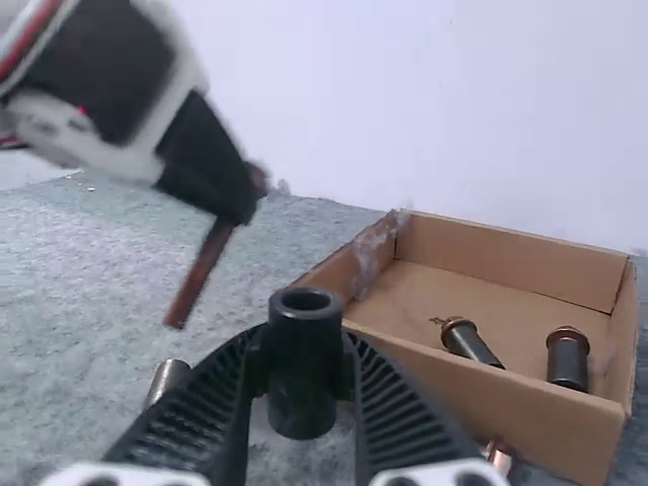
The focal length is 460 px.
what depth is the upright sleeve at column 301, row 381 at 11.1 centimetres
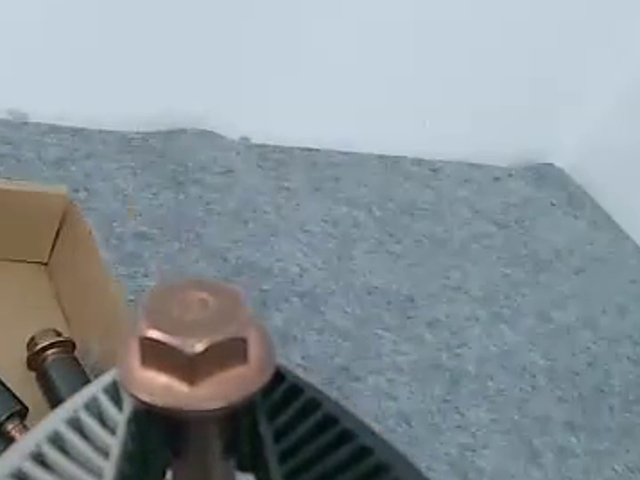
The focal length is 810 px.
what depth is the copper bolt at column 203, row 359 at 10.4 centimetres
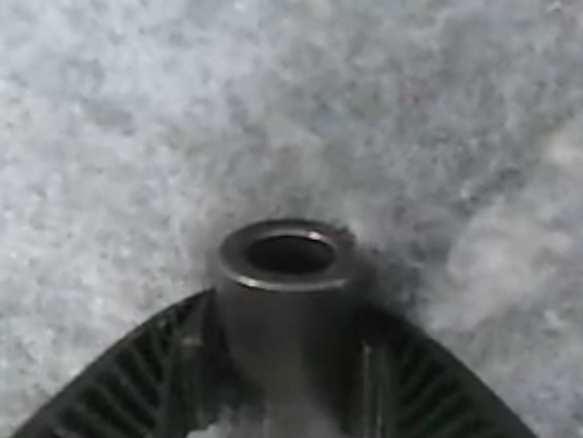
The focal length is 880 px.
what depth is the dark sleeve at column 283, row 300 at 10.5 centimetres
